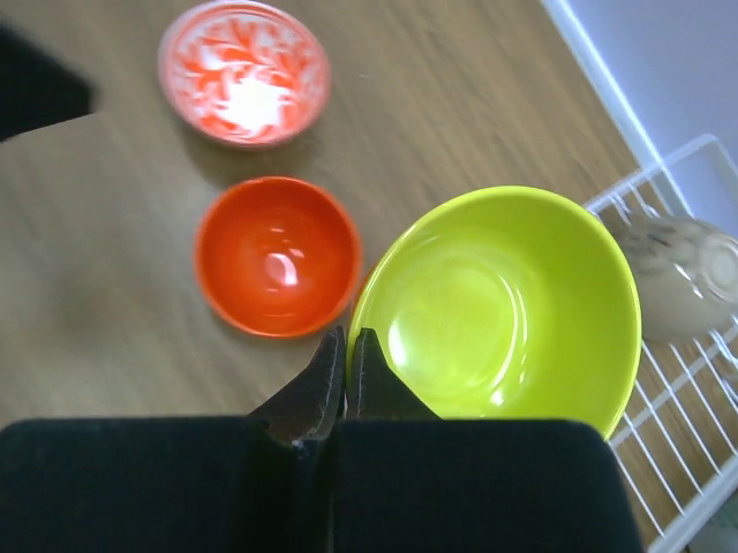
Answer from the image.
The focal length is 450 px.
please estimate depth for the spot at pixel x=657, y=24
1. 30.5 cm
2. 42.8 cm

2

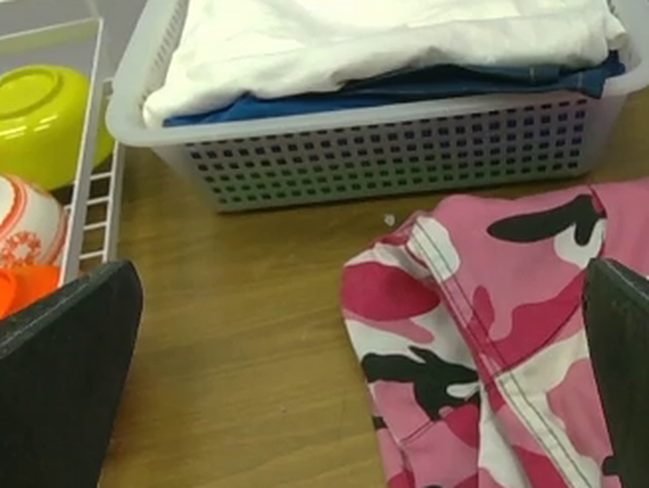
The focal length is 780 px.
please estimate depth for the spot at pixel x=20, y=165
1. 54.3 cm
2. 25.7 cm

1

